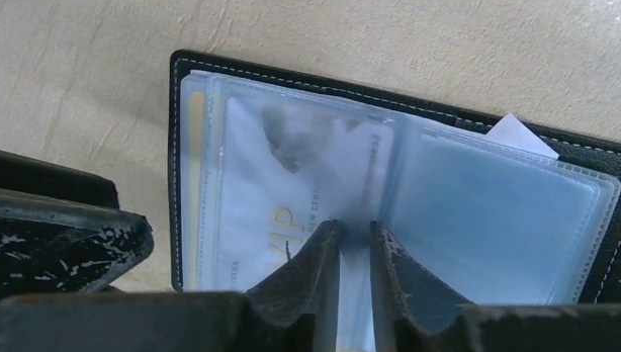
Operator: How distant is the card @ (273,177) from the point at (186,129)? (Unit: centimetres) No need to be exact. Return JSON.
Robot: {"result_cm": 4}
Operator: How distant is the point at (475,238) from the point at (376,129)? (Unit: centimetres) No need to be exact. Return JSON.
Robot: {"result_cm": 5}
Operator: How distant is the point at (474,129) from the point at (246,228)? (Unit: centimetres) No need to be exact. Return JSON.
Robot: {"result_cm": 9}
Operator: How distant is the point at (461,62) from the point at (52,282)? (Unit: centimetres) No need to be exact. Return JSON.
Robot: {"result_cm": 12}
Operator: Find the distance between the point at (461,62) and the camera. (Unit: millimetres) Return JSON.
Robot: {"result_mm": 125}
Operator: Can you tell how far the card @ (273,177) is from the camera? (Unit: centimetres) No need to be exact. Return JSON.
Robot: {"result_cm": 15}
